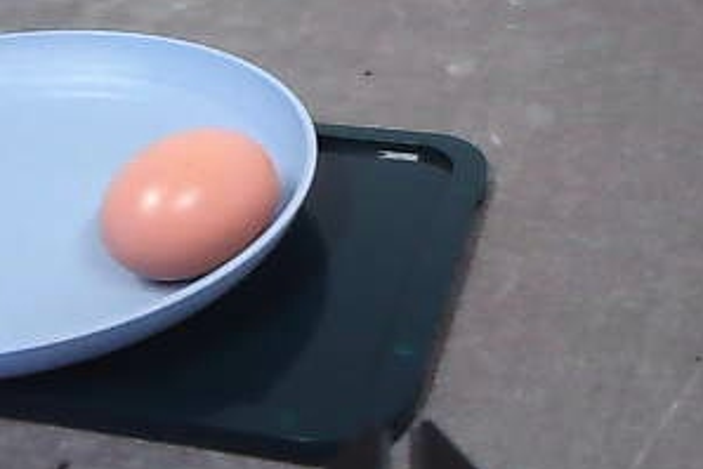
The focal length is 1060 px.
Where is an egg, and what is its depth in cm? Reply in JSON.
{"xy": [199, 189], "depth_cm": 31.0}
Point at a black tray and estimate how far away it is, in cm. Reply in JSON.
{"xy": [310, 359], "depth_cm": 30.5}
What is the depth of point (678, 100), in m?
0.441
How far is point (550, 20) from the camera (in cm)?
51.0
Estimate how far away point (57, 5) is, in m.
0.533
